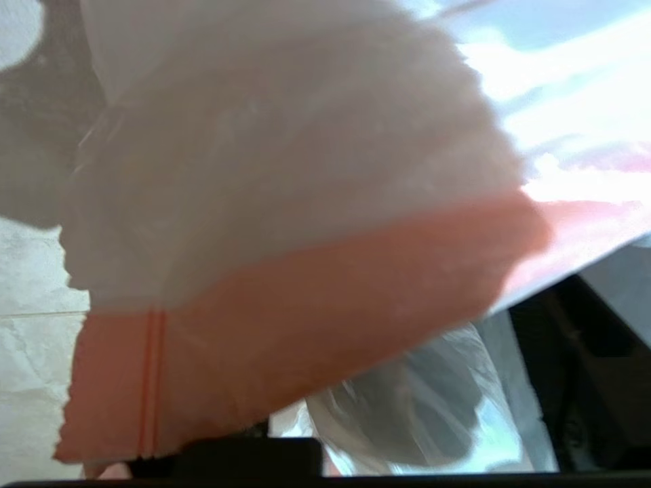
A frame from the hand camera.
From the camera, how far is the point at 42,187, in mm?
328 millimetres.
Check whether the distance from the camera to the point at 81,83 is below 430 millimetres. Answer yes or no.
Yes.
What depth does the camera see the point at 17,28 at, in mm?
287 millimetres.
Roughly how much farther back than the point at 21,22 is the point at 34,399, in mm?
111 millimetres.
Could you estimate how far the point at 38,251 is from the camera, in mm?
346 millimetres.
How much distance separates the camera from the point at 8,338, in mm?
369 millimetres.
